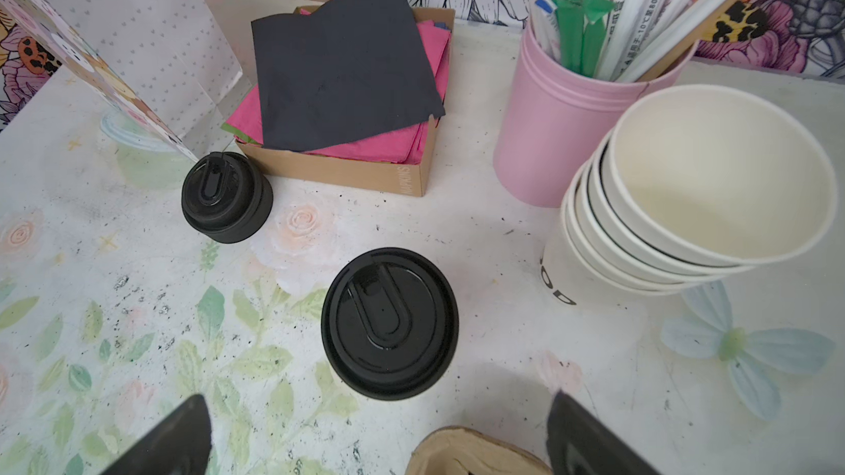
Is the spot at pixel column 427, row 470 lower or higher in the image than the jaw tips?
Lower.
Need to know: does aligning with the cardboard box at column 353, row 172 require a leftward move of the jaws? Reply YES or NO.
YES.
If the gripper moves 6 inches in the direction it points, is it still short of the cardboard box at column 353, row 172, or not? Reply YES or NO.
YES.
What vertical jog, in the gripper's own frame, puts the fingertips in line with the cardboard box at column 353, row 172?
1.4 inches down.
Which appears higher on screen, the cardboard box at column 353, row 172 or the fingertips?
The cardboard box at column 353, row 172.
